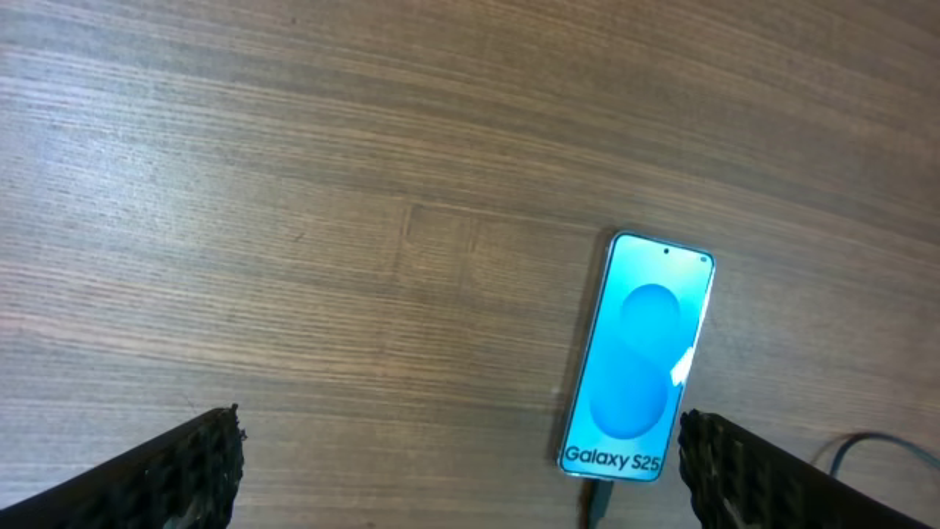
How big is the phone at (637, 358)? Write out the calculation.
True size: about 14.4 cm
Edges: (609, 477), (665, 243)
Size in pixels = sqrt((665 - 609)^2 + (477 - 243)^2) = 241 px
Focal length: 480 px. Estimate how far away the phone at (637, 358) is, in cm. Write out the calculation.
Distance from the camera = focal length * true size / size in pixels = 480 * 14.4 / 241 = 28.7 cm
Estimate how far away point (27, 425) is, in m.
0.22
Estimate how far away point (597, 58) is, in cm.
26.9
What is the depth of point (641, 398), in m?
0.28
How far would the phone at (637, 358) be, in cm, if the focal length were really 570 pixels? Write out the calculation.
Distance from the camera = focal length * true size / size in pixels = 570 * 14.4 / 241 = 34.1 cm
